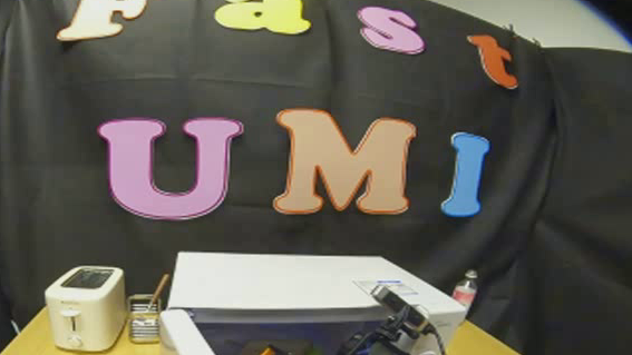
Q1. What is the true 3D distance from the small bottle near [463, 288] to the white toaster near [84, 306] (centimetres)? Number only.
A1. 91.1

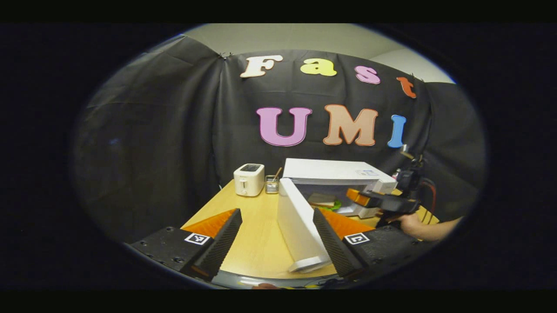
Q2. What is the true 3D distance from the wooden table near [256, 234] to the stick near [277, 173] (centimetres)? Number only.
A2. 48.4

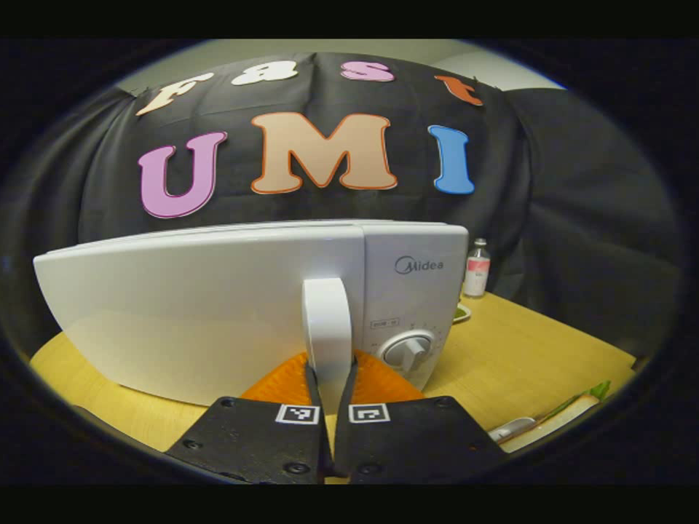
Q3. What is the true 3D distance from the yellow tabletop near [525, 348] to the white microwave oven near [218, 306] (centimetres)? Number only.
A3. 44.3

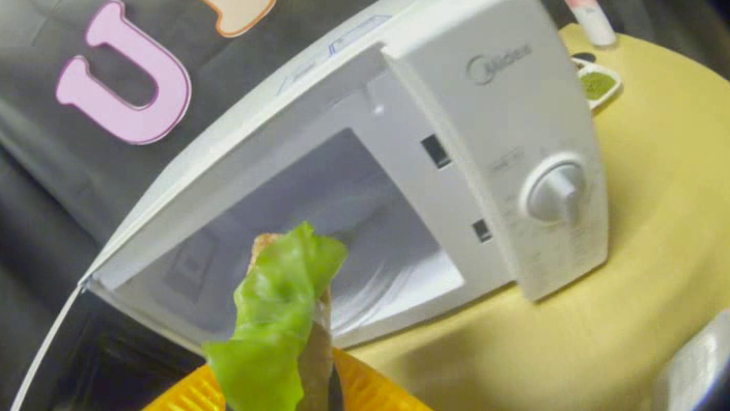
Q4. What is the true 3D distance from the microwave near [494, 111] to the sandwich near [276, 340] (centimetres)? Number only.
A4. 13.8

